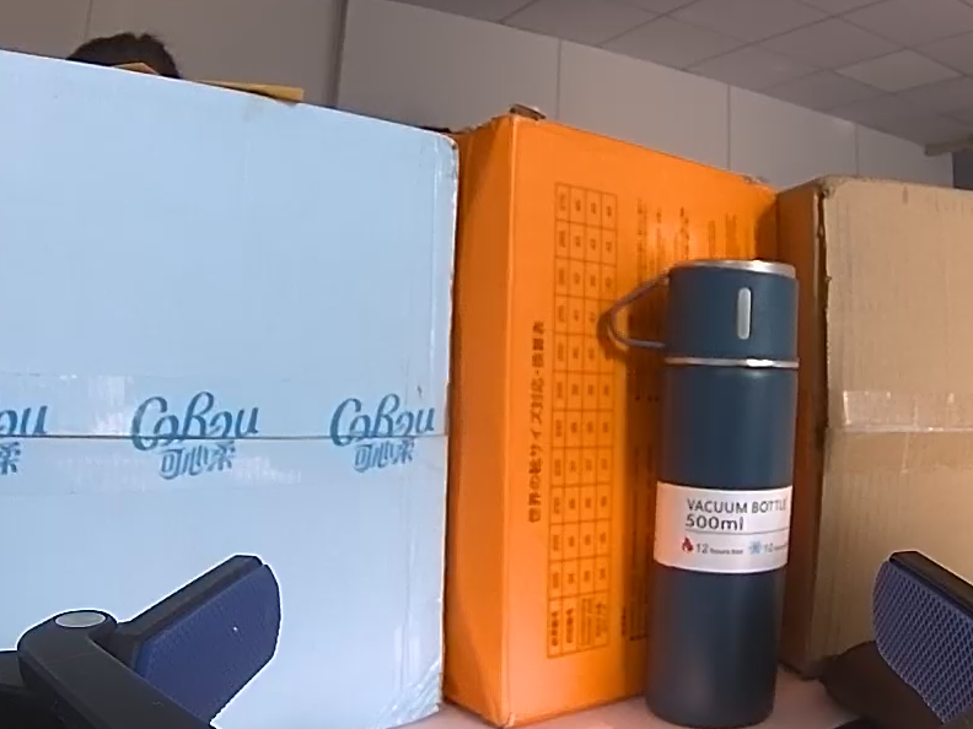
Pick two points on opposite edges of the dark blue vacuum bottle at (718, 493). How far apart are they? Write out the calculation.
True size: about 6.2 cm
Edges: (657, 490), (790, 497)
Apparent size = sqrt((790 - 657)^2 + (497 - 490)^2) = 133 px
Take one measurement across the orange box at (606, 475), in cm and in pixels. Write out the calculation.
True size: about 27.7 cm
Edges: (600, 703), (617, 141)
Apparent size = sqrt((617 - 600)^2 + (703 - 141)^2) = 562 px
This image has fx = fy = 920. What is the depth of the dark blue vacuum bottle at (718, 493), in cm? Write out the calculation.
Depth = focal length * true size / apparent size = 920 * 6.2 / 133 = 42.9 cm
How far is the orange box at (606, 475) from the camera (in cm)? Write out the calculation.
Depth = focal length * true size / apparent size = 920 * 27.7 / 562 = 45.3 cm
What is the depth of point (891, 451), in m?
0.470
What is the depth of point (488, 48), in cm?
433.5
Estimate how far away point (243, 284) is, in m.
0.339
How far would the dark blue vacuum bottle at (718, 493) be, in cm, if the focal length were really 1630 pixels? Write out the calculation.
Depth = focal length * true size / apparent size = 1630 * 6.2 / 133 = 76.0 cm
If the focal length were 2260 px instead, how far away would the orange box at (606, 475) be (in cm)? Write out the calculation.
Depth = focal length * true size / apparent size = 2260 * 27.7 / 562 = 111.4 cm
